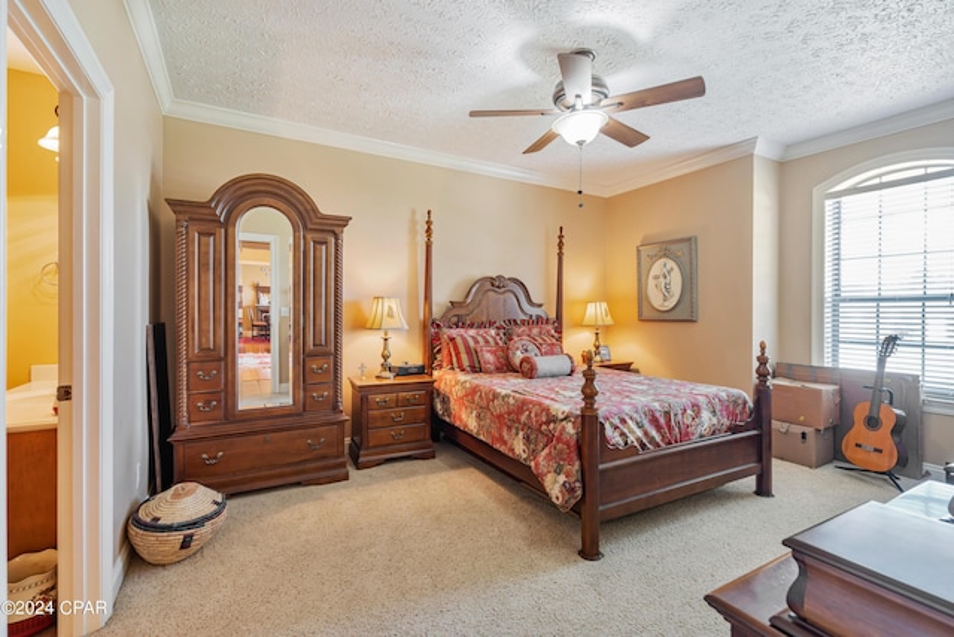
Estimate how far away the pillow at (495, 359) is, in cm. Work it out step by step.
Edges: (478, 359), (508, 359)
Actual size ≈ 27.9 cm
Apparent size = 508 - 478 = 30 px
Focal length ≈ 440 px
Distance = focal length × actual size / apparent size = 440 × 27.9 / 30 = 409.2 cm
